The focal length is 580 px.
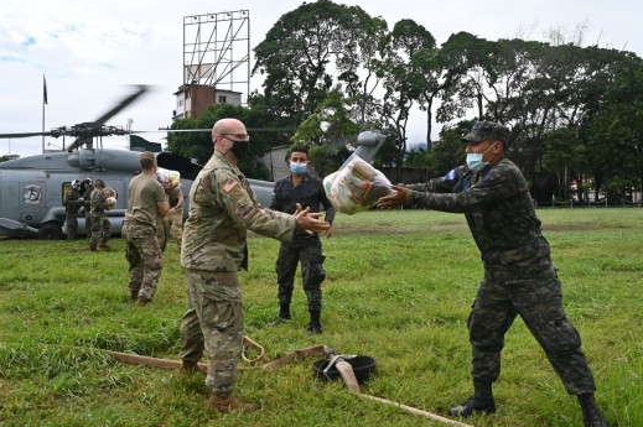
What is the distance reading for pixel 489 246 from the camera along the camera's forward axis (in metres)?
3.71

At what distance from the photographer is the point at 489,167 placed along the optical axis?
3722mm

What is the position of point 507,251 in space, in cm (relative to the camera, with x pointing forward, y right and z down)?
(363, 116, 24)

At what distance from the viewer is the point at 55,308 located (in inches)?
274

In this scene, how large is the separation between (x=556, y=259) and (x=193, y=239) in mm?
9527

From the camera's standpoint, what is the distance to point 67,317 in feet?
21.4

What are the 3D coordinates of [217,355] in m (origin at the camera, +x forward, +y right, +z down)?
(3.82, -0.68, 0.94)

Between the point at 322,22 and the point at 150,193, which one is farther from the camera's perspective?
the point at 322,22

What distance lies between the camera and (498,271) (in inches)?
145

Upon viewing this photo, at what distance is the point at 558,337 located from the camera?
3434 mm

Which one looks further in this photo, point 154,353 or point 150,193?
point 150,193

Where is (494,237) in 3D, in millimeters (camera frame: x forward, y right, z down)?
(3673, 1094, 148)

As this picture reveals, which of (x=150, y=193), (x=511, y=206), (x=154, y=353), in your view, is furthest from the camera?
(x=150, y=193)

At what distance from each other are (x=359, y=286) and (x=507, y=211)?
5041mm

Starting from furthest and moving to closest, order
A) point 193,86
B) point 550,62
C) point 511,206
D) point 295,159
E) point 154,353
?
1. point 193,86
2. point 550,62
3. point 295,159
4. point 154,353
5. point 511,206

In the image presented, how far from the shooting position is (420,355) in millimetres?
5062

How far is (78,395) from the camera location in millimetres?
4186

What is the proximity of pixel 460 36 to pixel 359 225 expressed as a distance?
108ft

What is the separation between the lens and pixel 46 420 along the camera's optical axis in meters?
3.72

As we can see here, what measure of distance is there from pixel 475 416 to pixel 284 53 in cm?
4737

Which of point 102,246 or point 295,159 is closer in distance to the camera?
point 295,159

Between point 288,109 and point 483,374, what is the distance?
46306mm

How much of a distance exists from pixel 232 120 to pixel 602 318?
479 cm
